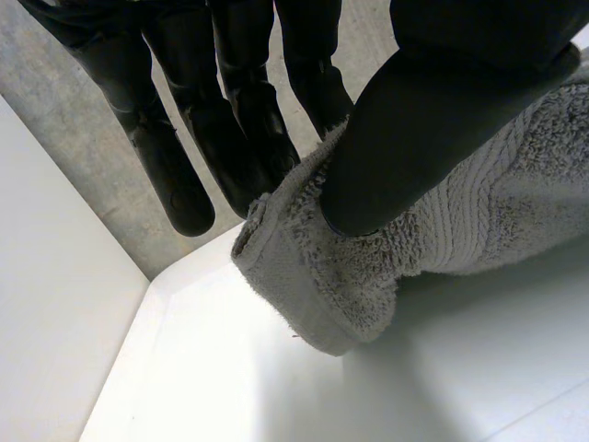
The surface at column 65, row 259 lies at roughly 0.49 metres from the camera.
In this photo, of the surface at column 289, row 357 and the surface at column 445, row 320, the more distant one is the surface at column 289, row 357.
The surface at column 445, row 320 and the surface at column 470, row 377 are 0.04 metres apart.
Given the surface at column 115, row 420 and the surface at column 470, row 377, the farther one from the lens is the surface at column 115, row 420.
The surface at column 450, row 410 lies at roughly 0.19 metres from the camera.
